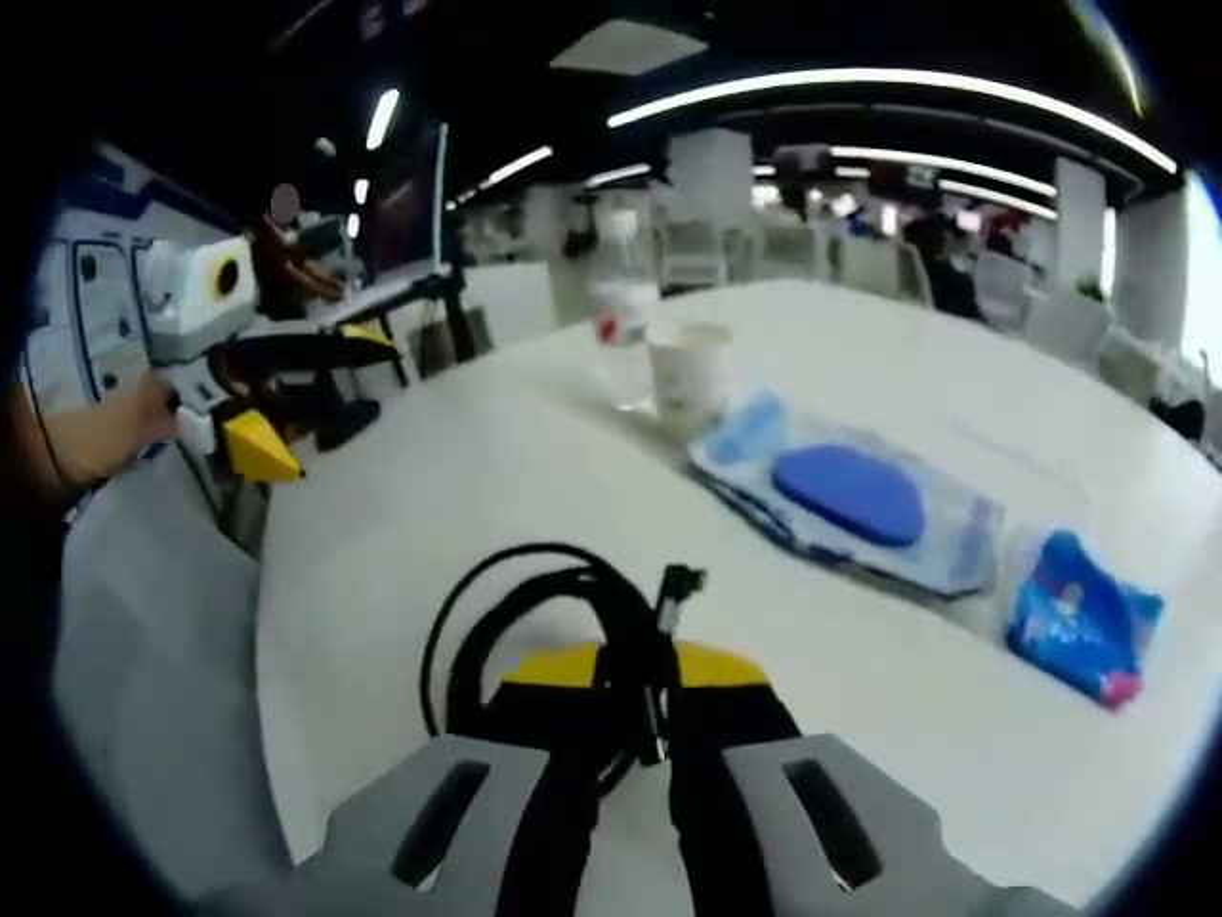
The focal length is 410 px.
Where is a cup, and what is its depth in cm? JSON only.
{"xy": [690, 352], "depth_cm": 26.7}
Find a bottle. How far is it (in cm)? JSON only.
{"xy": [625, 297], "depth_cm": 30.9}
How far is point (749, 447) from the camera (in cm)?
28.1
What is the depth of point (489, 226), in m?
4.406
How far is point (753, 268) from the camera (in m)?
2.556
